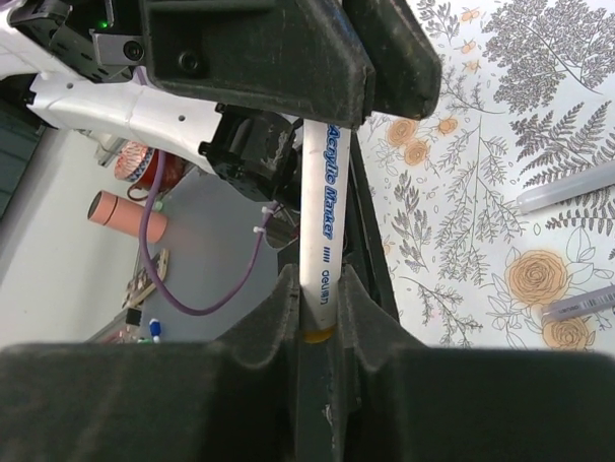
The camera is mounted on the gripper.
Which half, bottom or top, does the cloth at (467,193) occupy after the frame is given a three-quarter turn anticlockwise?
Bottom
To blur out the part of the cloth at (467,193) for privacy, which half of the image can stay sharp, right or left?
Left
